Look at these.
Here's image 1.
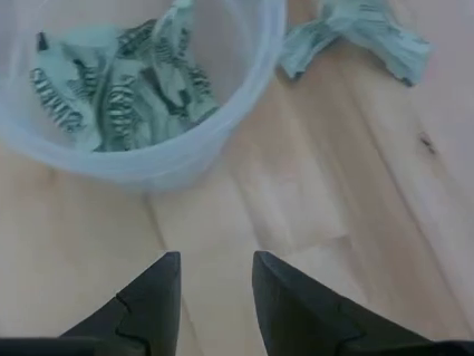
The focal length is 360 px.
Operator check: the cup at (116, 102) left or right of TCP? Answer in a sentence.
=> For the cup at (116, 102), it's left.
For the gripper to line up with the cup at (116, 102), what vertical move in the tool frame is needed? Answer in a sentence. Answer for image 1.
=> It's 4.2 cm up.
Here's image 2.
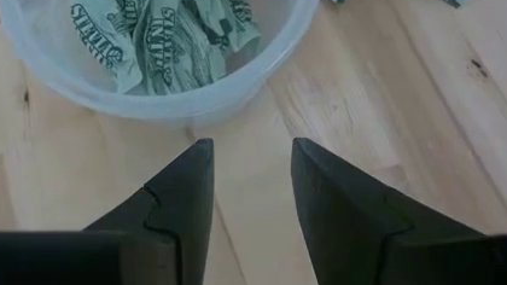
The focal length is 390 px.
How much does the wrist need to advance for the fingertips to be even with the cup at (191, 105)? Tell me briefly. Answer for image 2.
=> Estimated 0.9 cm.
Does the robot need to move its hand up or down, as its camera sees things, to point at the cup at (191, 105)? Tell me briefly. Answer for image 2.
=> Up in the wrist-cam view.
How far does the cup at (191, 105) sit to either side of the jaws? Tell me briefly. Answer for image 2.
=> Roughly 1.8 cm to the left for the cup at (191, 105).
